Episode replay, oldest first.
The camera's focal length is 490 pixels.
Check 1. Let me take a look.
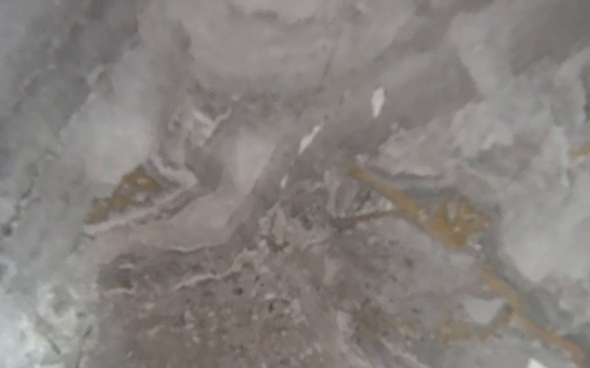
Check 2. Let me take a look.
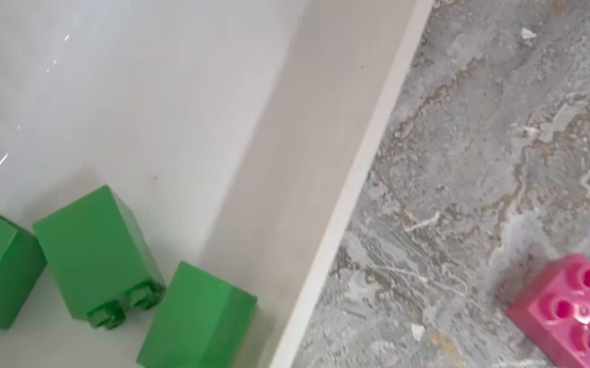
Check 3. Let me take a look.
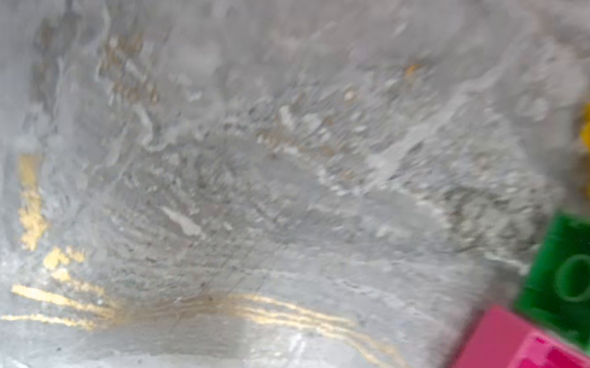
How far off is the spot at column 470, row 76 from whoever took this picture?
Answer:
5.7 inches.
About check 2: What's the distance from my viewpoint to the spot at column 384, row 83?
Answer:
6.5 inches.
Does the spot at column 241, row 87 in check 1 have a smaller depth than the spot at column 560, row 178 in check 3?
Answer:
Yep.
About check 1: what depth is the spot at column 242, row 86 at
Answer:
3.1 inches.
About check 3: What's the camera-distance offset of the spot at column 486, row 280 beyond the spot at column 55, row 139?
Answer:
1.5 inches.
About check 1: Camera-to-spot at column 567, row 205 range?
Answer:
3.5 inches.
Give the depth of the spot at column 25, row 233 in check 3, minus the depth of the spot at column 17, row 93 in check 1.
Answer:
2.0 inches.
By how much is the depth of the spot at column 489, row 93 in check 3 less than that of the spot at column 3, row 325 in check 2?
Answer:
1.6 inches.
